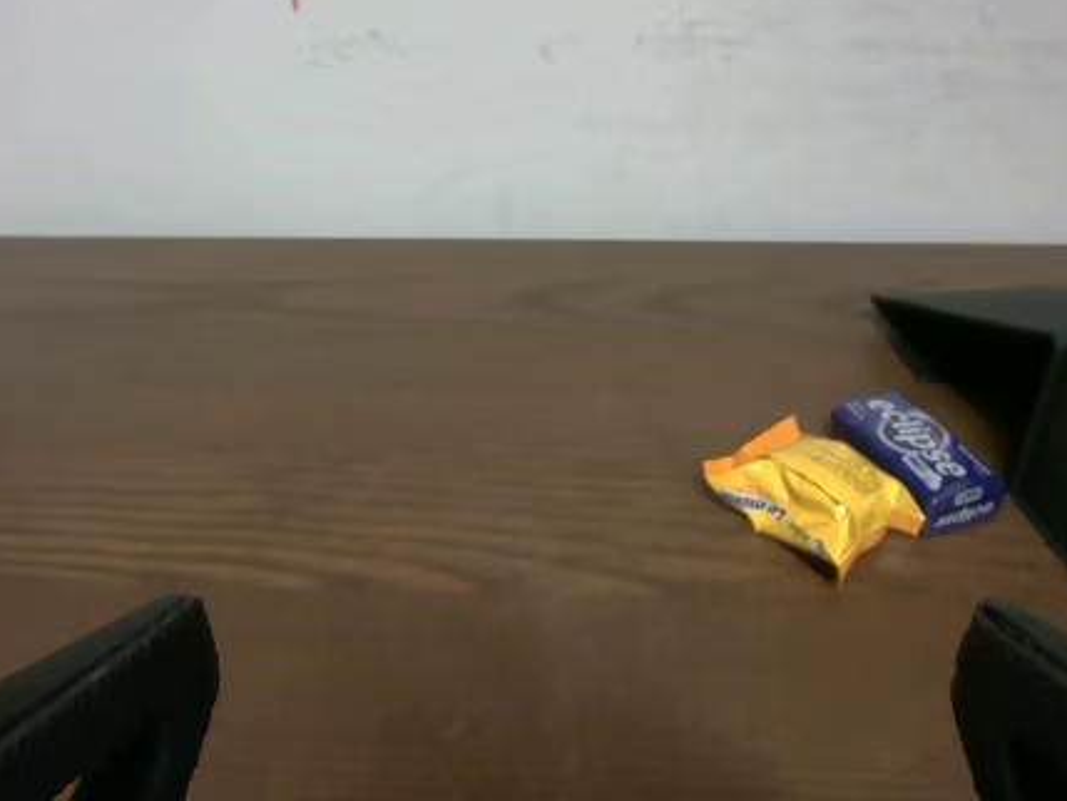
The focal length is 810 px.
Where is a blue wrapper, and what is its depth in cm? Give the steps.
Location: (889, 429)
Edges: (868, 399), (974, 522)
Span in the image = sqrt((974 - 868)^2 + (522 - 399)^2) = 162 px
True span ≈ 7.2 cm
Distance from the camera = focal length * true span / span in the image = 810 * 7.2 / 162 = 36.0 cm
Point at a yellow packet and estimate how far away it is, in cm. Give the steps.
Location: (807, 488)
Edges: (781, 539), (848, 446)
Span in the image = sqrt((848 - 781)^2 + (539 - 446)^2) = 115 px
True span ≈ 5.1 cm
Distance from the camera = focal length * true span / span in the image = 810 * 5.1 / 115 = 35.9 cm
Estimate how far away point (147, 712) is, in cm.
8.2
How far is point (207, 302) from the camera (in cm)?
53.6
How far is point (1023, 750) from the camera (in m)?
0.08
